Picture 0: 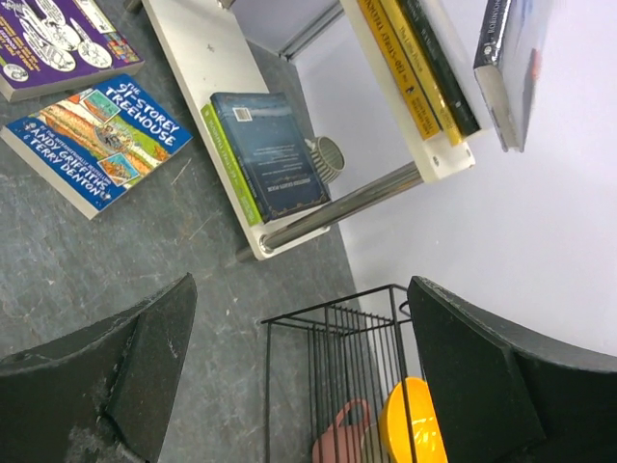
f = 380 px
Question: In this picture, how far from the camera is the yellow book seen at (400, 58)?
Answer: 0.395 meters

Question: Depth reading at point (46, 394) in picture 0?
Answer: 0.063 meters

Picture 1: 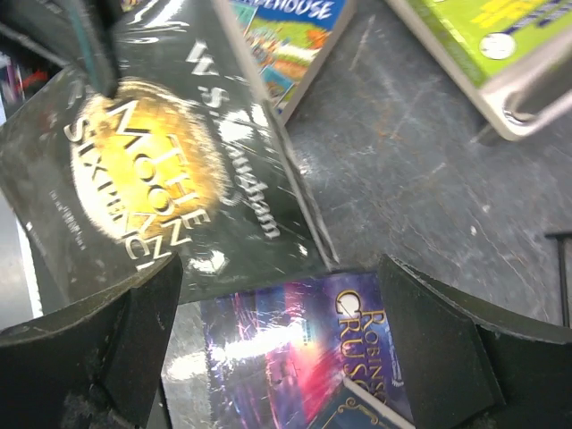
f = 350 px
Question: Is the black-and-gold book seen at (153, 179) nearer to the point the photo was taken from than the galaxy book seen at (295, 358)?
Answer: yes

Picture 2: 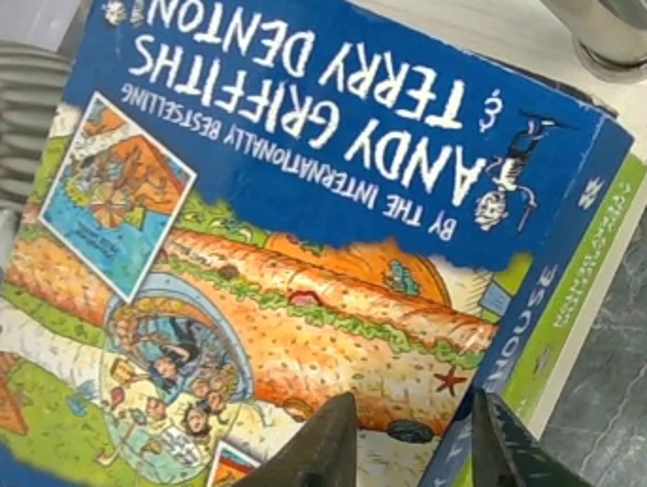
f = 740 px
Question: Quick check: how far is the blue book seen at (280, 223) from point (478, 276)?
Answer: 0.047 meters

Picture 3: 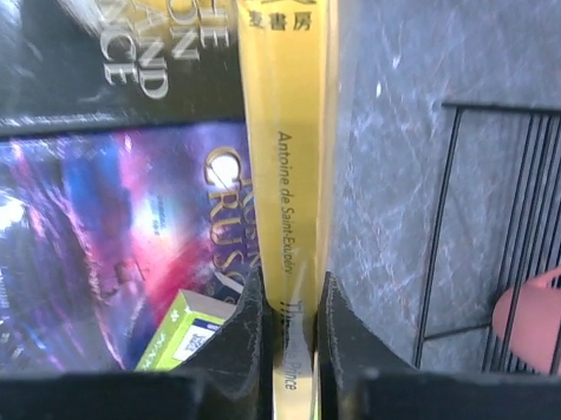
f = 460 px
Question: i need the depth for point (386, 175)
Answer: 0.368 meters

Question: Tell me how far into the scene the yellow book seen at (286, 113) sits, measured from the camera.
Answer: 0.080 meters

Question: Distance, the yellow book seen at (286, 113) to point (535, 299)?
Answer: 0.418 meters

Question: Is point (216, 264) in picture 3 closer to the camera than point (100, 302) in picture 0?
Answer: yes

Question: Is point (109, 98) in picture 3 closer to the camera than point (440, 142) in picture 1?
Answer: yes

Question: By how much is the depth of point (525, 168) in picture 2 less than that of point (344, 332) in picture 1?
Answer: 0.189 meters

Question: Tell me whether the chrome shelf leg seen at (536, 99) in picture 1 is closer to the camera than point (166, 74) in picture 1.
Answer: no

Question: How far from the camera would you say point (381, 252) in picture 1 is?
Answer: 0.353 meters

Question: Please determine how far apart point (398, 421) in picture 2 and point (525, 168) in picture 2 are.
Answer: 0.058 meters

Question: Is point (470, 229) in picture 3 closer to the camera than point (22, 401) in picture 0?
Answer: no

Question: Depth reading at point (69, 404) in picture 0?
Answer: 0.069 meters

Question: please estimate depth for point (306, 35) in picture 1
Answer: 0.361 meters

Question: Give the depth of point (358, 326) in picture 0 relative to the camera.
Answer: 0.716 meters

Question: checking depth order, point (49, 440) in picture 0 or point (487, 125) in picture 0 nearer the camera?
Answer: point (49, 440) in picture 0

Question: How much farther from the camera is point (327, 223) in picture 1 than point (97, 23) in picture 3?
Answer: 0.126 meters

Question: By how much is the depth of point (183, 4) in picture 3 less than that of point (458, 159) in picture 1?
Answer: 0.102 meters

